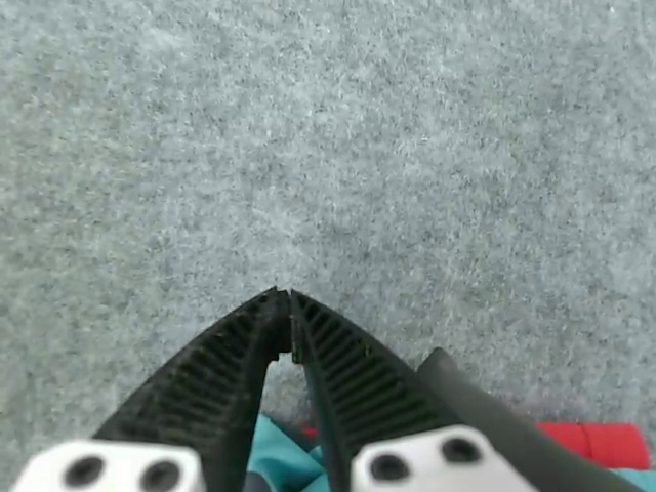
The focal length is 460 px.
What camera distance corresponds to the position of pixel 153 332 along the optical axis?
0.15 meters

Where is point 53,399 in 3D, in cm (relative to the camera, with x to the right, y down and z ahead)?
(-8.3, 4.9, 14.4)

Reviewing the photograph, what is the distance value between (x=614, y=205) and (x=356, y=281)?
0.11 metres

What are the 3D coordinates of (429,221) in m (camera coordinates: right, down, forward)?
(0.039, -0.006, 0.167)

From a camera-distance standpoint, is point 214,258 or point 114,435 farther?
point 214,258

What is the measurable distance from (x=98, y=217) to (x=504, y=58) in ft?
0.51

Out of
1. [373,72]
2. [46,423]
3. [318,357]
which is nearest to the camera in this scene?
[318,357]

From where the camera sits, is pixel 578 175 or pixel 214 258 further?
pixel 578 175

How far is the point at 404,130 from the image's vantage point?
0.17 meters

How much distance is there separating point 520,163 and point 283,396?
12.0 centimetres

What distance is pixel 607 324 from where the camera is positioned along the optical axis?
177 mm

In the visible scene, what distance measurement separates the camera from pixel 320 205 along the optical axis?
0.16 meters

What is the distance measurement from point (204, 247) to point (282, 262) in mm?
26

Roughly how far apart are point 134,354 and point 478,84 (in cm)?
15.2

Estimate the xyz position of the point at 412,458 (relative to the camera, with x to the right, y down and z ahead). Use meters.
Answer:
(0.014, 0.035, 0.075)

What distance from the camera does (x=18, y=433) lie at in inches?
5.59

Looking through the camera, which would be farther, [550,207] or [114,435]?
[550,207]

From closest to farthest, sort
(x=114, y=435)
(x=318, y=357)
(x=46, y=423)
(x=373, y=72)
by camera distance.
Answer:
(x=114, y=435) → (x=318, y=357) → (x=46, y=423) → (x=373, y=72)

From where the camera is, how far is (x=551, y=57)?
180 mm

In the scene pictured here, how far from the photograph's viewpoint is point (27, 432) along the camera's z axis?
142mm

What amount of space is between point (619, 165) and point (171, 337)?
178 millimetres

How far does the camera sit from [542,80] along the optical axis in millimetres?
179

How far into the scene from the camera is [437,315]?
0.545ft
